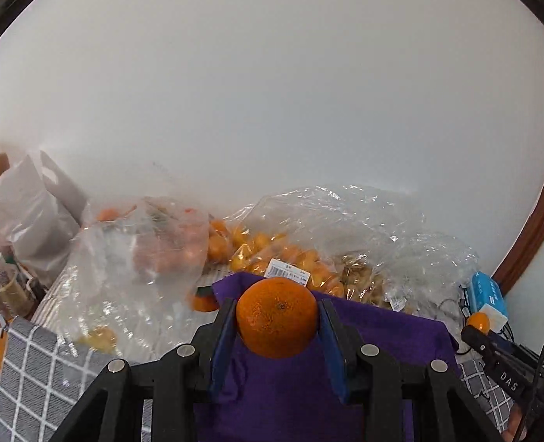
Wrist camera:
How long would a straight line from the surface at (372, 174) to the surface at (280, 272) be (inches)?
Roughly 8.3 in in a straight line.
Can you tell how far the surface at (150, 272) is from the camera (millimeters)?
About 232 mm.
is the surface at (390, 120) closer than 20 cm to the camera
No.
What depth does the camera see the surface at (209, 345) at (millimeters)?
About 72 mm from the camera.
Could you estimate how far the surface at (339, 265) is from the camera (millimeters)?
Estimated at 346 mm.
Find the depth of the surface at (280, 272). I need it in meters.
It's 0.309 m away.
